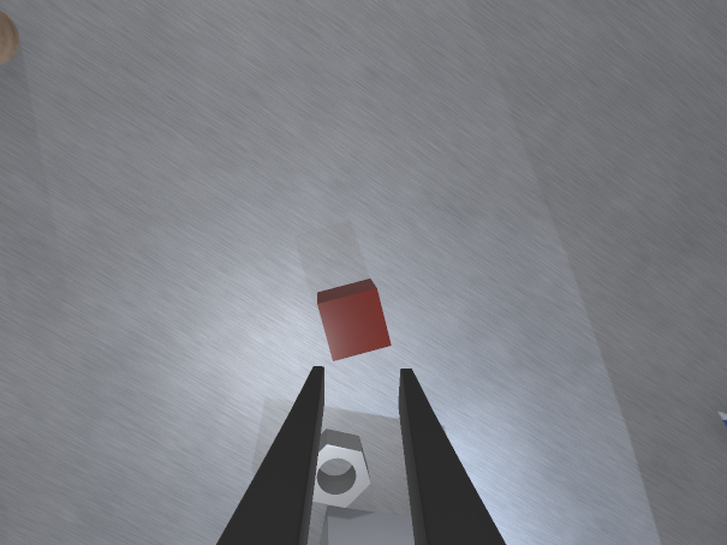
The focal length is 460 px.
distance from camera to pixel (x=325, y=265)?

240 millimetres

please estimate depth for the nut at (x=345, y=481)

249 millimetres

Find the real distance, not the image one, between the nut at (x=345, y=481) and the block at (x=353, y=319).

97 millimetres

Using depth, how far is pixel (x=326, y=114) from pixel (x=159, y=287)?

122 millimetres

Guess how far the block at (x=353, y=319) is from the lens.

216 millimetres

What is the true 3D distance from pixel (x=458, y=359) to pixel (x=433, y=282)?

46 millimetres

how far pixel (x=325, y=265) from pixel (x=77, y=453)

164 millimetres

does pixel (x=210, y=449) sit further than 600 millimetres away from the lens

no

